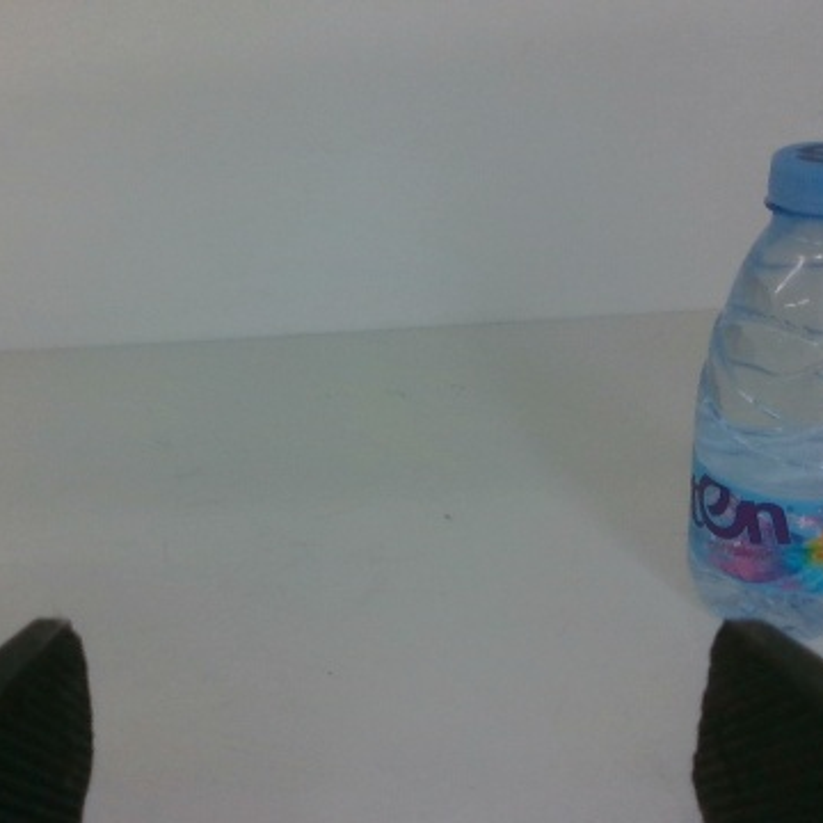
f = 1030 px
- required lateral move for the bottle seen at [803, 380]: Right
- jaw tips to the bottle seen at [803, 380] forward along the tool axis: 0.202m
